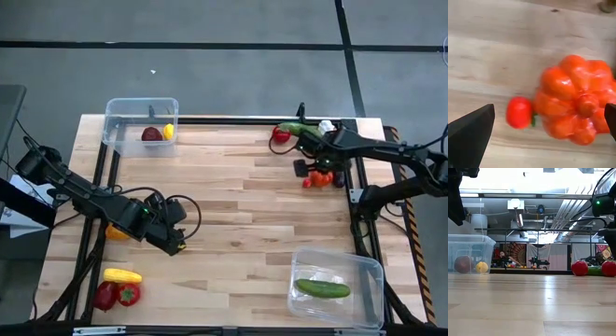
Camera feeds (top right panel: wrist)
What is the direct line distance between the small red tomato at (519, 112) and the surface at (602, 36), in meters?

Around 0.123 m.

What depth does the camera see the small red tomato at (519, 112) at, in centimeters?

16.4 cm from the camera.

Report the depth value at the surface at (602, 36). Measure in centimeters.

It's 16.3 cm away.

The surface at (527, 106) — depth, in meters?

The depth is 0.167 m.

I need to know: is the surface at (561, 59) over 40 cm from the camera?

No.

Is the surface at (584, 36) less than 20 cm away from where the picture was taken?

Yes.

